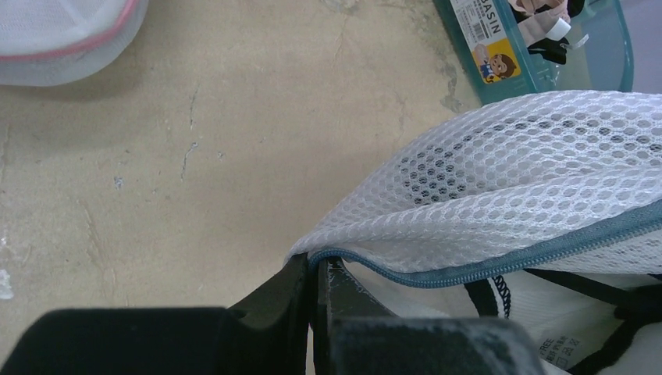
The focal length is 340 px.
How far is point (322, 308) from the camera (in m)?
0.079
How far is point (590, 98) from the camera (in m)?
0.109
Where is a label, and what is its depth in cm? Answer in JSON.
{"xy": [497, 64], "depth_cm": 35.6}
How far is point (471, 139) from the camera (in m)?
0.114
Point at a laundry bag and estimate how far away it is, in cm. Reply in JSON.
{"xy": [65, 37], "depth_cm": 14.9}
